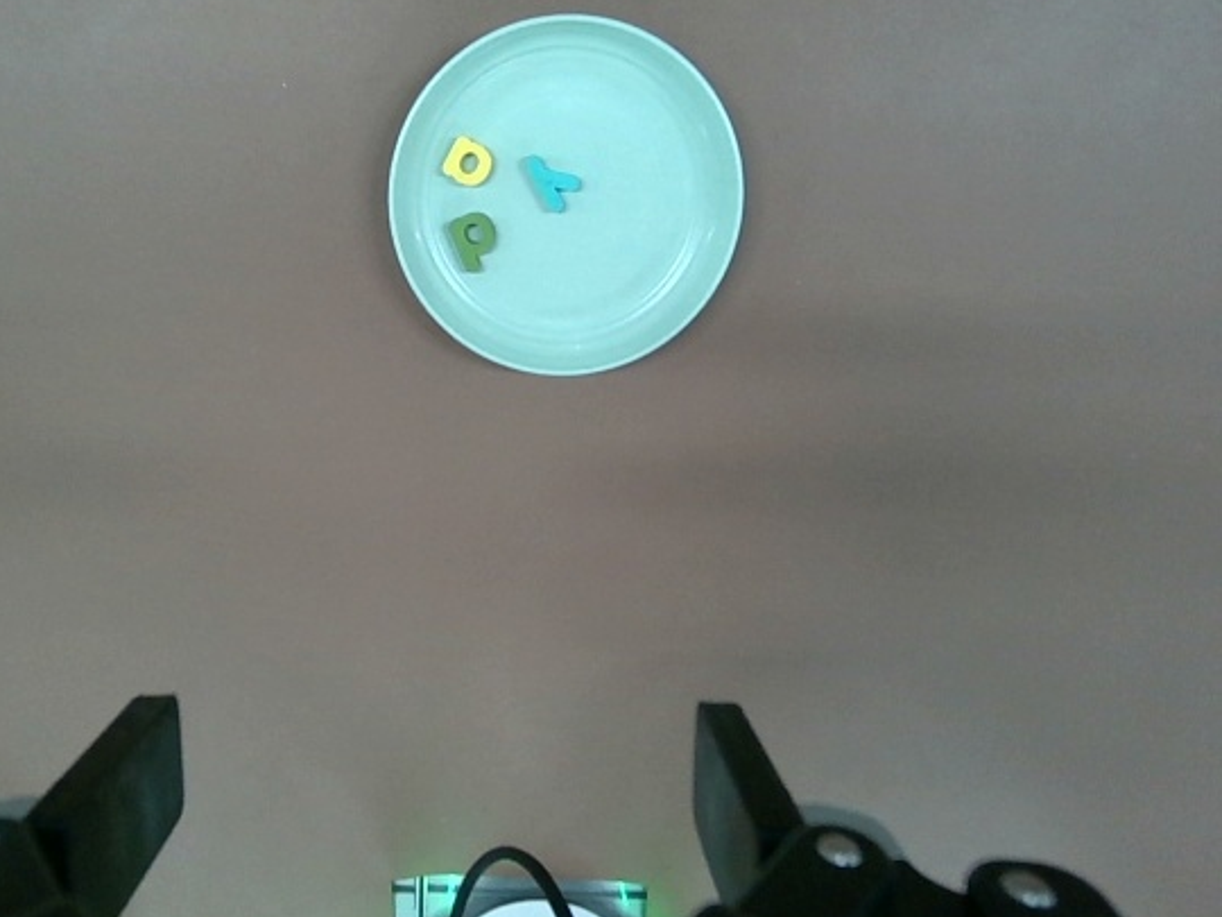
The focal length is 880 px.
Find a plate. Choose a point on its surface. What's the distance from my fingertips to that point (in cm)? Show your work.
Where the fingertips would meet: pixel (445, 721), depth ≈ 16.4 cm
Plate: pixel (575, 279), depth ≈ 52.3 cm
Ahead = object depth − fingertip depth = 52.3 − 16.4 = 35.9 cm
Right of the fingertips ≈ 5.4 cm
Down from the fingertips ≈ -13.3 cm
Distance = √(ahead² + right² + down²) = √(35.9² + 5.4² + (-13.3)²) = 38.7 cm
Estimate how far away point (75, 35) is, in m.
0.49
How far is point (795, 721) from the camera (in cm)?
62.7
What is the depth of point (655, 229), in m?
0.51
